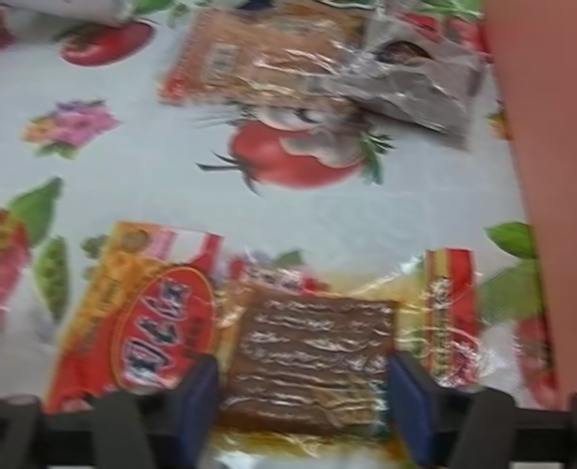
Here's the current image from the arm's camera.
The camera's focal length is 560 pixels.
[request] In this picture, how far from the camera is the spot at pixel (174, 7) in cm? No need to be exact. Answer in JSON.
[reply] {"result_cm": 40}
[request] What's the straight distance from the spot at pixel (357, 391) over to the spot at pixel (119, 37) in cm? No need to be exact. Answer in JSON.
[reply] {"result_cm": 31}
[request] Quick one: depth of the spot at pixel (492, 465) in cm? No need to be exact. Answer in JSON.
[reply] {"result_cm": 7}
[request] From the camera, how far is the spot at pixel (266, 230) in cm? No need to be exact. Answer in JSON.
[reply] {"result_cm": 23}
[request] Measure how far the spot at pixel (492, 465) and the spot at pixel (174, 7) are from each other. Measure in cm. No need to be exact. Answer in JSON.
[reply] {"result_cm": 41}
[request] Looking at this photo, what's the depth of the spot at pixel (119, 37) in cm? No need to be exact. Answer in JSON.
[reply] {"result_cm": 37}
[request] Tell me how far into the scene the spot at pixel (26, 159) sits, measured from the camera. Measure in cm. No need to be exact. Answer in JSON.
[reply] {"result_cm": 28}
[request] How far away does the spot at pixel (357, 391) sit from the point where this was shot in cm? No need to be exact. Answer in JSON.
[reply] {"result_cm": 17}
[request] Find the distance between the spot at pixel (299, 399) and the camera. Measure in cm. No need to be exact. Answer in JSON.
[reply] {"result_cm": 17}
